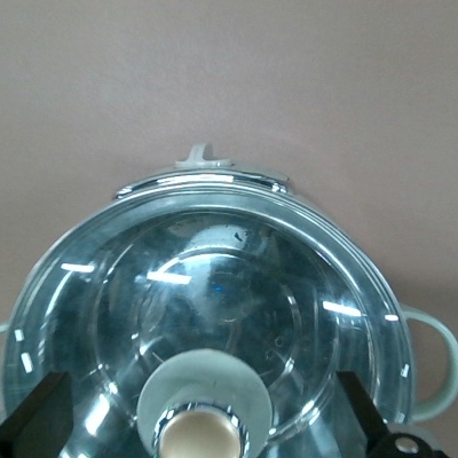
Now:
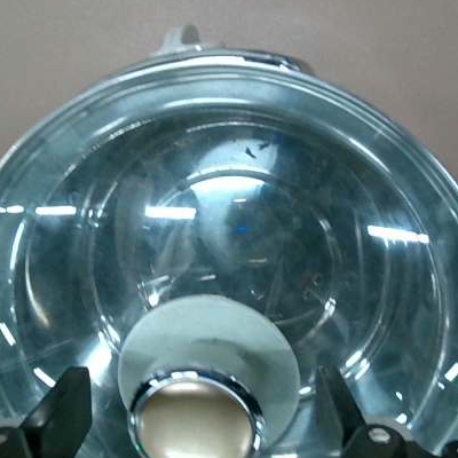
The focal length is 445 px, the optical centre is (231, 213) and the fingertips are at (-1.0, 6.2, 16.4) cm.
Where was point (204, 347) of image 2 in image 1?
[208, 387]
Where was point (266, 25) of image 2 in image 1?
[257, 136]
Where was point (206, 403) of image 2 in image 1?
[210, 428]
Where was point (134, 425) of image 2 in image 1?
[157, 443]
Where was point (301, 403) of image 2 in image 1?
[269, 442]
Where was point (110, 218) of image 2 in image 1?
[118, 277]
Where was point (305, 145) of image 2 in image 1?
[283, 238]
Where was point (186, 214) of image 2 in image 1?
[180, 280]
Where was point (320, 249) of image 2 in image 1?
[283, 317]
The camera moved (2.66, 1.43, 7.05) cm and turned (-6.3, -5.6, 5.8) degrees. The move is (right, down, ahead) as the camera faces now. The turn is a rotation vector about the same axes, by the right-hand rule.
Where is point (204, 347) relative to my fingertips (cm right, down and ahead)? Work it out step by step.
Same point in image 1: (208, 387)
Lens distortion: small
Without the rotation = (208, 387) rotated by (6.3, 5.6, -5.8) degrees = (266, 332)
Parallax in x = 266 - 204 = 62 px
Pixels from centre = 266 - 231 = 35 px
Depth = (focal length · move right - pixels from centre · move ahead) / parallax = (445 · 2.66 - 35 · 7.05) / 62 = (1183.7 - 246.75) / 62 = 936.95 / 62 = 15.1 cm
Right of the camera = (x - centre x) · depth / focal length = (204 - 231) · 15.1 / 445 = -0.9 cm
Down from the camera = (y - centre y) · depth / focal length = (347 - 213) · 15.1 / 445 = 4.5 cm
From the fingertips = (right, down, depth) - fingertips = (-0.9, 4.5, 15.1) - (-1.0, 6.2, 16.4) = (0.1, -1.7, -1.3) cm
Between the fingers? no
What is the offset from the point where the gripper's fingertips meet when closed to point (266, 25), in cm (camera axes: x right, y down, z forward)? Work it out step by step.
Same point in image 1: (257, 136)
Lens distortion: small
Without the rotation = (257, 136) rotated by (6.3, 5.6, -5.8) degrees = (291, 79)
Parallax in y = 79 - 25 = 54 px
Pixels from centre = 79 - 213 = -134 px
Depth = (focal length · move down - pixels from centre · move ahead) / parallax = (445 · 1.43 - (-134) · 7.05) / 54 = (636.35 - (-944.7)) / 54 = 1581.05 / 54 = 29.3 cm
Right of the camera = (x - centre x) · depth / focal length = (266 - 231) · 29.3 / 445 = 2.3 cm
Down from the camera = (y - centre y) · depth / focal length = (25 - 213) · 29.3 / 445 = -12.4 cm
From the fingertips = (right, down, depth) - fingertips = (2.3, -12.4, 29.3) - (-1.0, 6.2, 16.4) = (3.3, -18.6, 12.9) cm
Between the fingers? no
